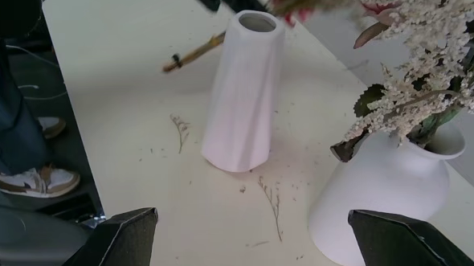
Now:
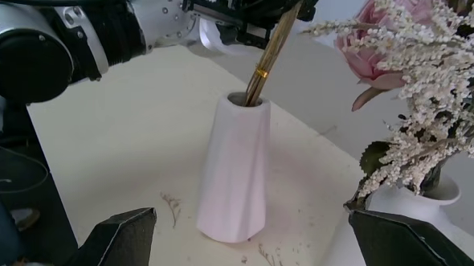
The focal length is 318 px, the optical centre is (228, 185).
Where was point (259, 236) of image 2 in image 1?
[261, 169]
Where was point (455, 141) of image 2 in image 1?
[454, 93]
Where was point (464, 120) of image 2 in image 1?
[472, 71]
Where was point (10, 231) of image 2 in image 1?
[36, 137]
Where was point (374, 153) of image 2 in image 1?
[373, 98]
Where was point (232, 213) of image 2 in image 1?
[235, 143]
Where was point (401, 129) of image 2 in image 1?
[401, 75]
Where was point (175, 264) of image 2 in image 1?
[176, 186]
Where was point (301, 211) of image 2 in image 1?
[309, 148]
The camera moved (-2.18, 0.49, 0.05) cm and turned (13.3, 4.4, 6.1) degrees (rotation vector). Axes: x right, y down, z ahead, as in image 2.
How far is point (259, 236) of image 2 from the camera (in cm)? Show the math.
Same point in image 1: (261, 169)
Lens distortion: small
Corrected for the turn = (261, 169) rotated by (-13.3, -4.4, -6.1) degrees = (239, 241)
Shift in x = 239 - 259 = -20 px
Pixels from centre = 239 - 228 = 11 px
Depth = (focal length × move right - pixels from centre × move ahead) / shift = (318 × (-2.18) - 11 × 0.05) / (-20) = (-693.24 - 0.55) / (-20) = -693.79 / (-20) = 34.7 cm
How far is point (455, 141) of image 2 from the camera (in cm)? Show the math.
Same point in image 1: (454, 93)
Lens distortion: small
Corrected for the turn = (454, 93) rotated by (-13.3, -4.4, -6.1) degrees = (404, 152)
Shift in x = 404 - 455 = -51 px
Pixels from centre = 404 - 228 = 176 px
Depth = (focal length × move right - pixels from centre × move ahead) / shift = (318 × (-2.18) - 176 × 0.05) / (-51) = (-693.24 - 8.8) / (-51) = -702.04 / (-51) = 13.8 cm
